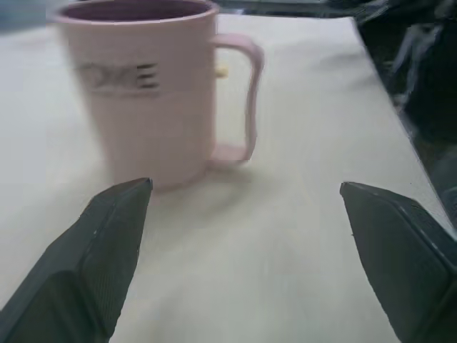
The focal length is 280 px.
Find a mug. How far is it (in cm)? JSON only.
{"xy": [141, 53], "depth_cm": 12.1}
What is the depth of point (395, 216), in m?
0.072
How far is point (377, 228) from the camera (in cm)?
7.9
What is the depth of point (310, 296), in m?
0.123
